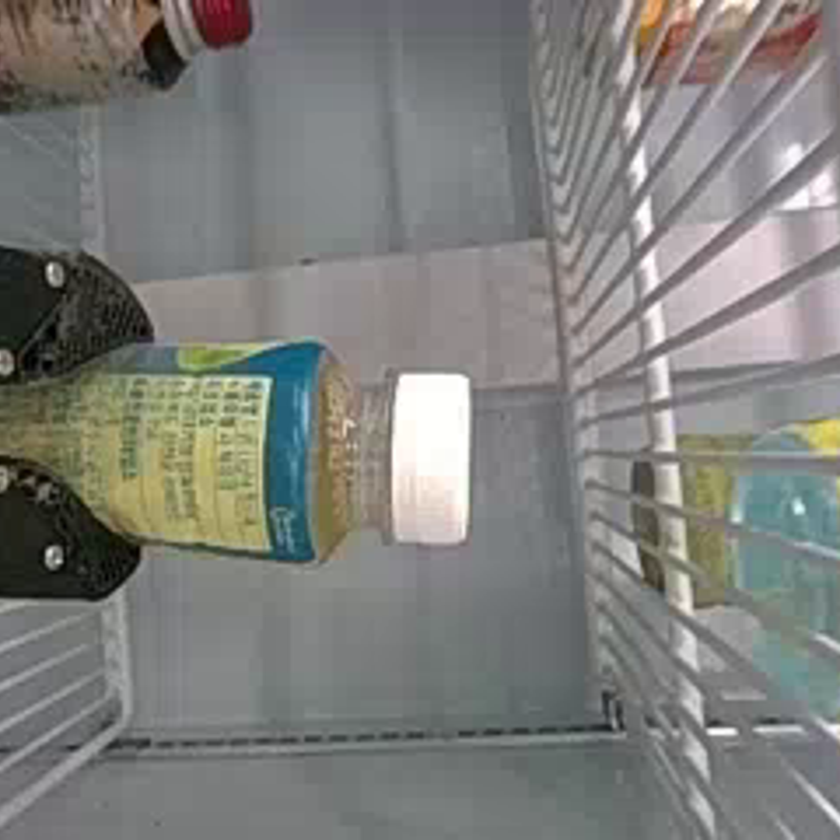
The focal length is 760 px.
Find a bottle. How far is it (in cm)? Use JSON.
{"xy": [222, 446], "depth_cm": 16.6}
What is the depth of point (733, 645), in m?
0.20
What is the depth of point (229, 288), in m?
0.46
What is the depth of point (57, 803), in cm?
36.3
